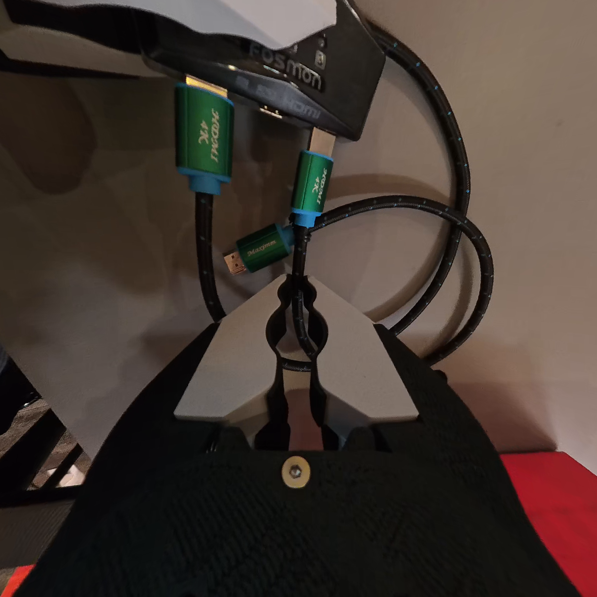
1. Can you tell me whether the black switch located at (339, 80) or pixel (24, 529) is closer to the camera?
black switch located at (339, 80)
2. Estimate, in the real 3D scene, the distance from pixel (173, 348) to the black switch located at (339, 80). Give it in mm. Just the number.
174
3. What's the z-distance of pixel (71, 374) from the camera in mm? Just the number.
172
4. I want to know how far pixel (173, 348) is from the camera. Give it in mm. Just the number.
172
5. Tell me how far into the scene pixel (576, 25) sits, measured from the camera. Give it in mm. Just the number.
124
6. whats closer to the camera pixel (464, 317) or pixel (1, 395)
pixel (464, 317)
